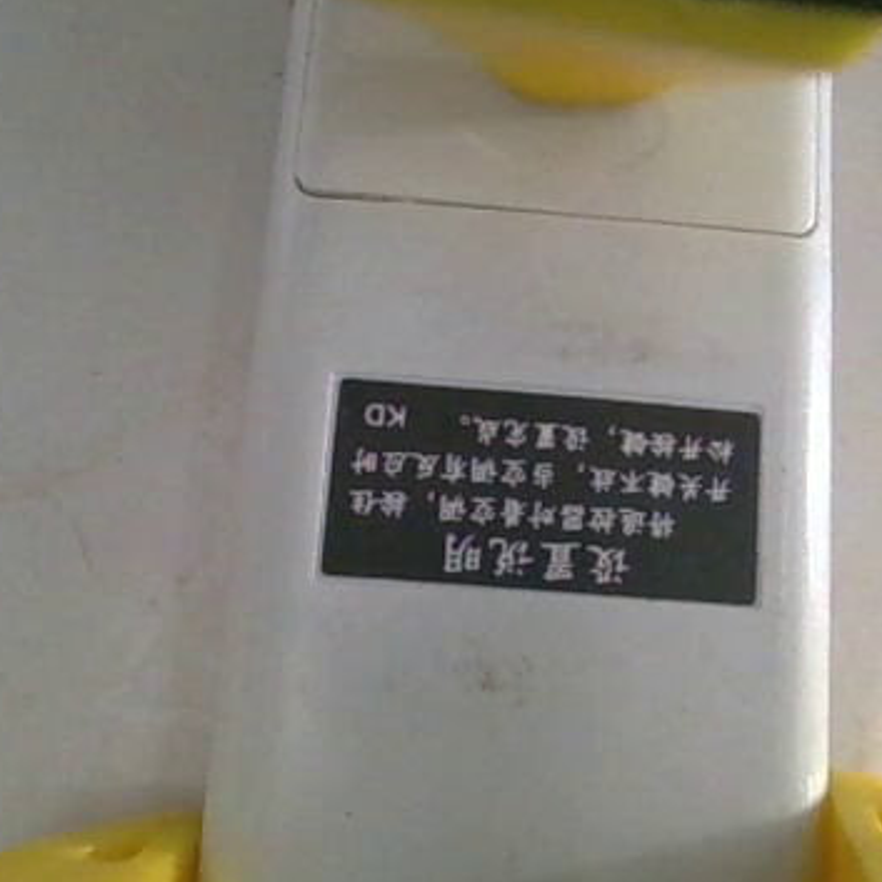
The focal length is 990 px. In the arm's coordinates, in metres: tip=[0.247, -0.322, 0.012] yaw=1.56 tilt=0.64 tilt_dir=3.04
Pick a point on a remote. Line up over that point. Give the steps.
Remote: pixel (513, 735)
Going straight down, the gripper lands at: (500, 836)
Error right in the image ≈ 0.001 m
Error up in the image ≈ 0.011 m
Image right, in the arm's axes = (cos(yaw), sin(yaw)) = (cos(1.56), sin(1.56)) = (0.011, 1.000)
Image up, in the arm's axes = (-sin(yaw), cos(yaw)) = (-1.000, 0.011)
Move = error right × image right + error up × image up = 0.001 × (0.011, 1.000) + 0.011 × (-1.000, 0.011) = (-0.011, 0.001) m
New position = tip + move = (0.247, -0.322) + (-0.011, 0.001) = (0.236, -0.321) m
Distance to move = √((-0.011)² + 0.001²) = 0.011 m
Lined up to begin with (within 0.02 m)? 0.011 < 0.02, so yes
